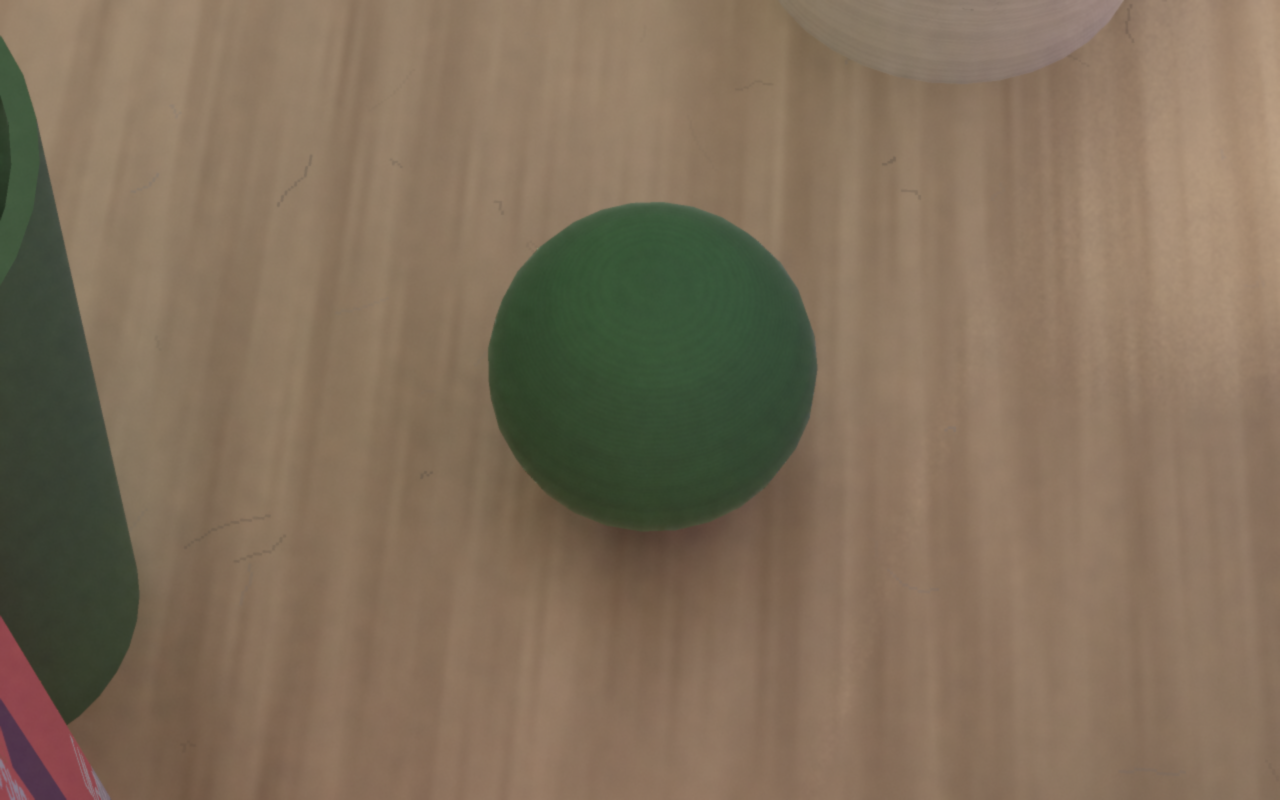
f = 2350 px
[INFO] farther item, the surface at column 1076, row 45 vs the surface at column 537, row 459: the surface at column 1076, row 45
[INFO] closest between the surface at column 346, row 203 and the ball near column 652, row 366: the ball near column 652, row 366
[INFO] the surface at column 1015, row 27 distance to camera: 0.377 m
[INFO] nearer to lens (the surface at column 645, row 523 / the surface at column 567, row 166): the surface at column 645, row 523
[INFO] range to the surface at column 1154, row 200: 0.383 m
